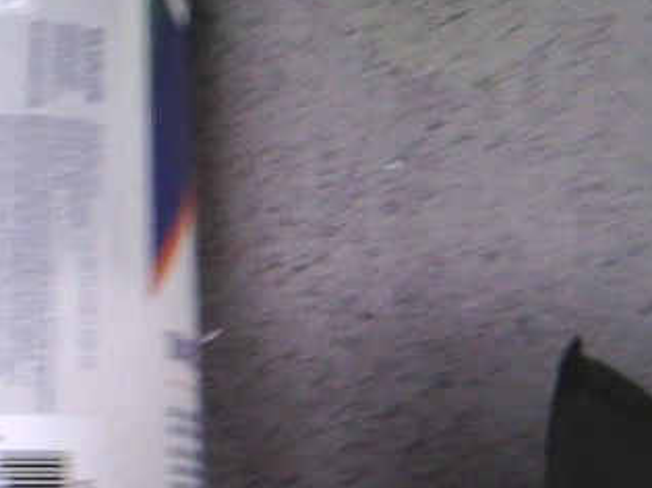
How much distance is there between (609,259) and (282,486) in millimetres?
101

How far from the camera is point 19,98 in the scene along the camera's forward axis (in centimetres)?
21.2

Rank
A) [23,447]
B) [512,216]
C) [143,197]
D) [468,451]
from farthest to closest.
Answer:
[512,216] → [468,451] → [143,197] → [23,447]

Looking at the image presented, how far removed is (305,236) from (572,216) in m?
0.07

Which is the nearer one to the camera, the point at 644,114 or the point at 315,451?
the point at 315,451

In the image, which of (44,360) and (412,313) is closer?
(44,360)

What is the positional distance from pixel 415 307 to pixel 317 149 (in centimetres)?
5.2

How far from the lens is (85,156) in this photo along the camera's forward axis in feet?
0.69

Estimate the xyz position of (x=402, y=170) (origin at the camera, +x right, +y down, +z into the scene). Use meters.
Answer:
(0.021, -0.020, 0.280)

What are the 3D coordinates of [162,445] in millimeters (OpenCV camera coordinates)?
(-32, 39, 200)

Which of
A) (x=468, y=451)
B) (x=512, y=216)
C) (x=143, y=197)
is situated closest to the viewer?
(x=143, y=197)

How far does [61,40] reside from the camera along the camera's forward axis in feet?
0.72

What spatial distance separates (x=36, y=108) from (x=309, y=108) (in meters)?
0.10

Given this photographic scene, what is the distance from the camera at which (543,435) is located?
0.25 metres

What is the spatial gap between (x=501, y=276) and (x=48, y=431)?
12.9 cm

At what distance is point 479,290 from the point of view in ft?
0.88

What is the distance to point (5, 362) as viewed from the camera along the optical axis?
0.19 m

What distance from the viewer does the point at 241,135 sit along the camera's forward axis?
285mm

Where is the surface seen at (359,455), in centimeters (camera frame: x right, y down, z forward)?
(0.8, 5.1, 25.3)

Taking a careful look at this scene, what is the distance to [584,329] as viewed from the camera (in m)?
0.26

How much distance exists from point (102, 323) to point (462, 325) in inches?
3.99

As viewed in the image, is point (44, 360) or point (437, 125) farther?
point (437, 125)

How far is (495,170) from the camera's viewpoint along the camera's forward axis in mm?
280
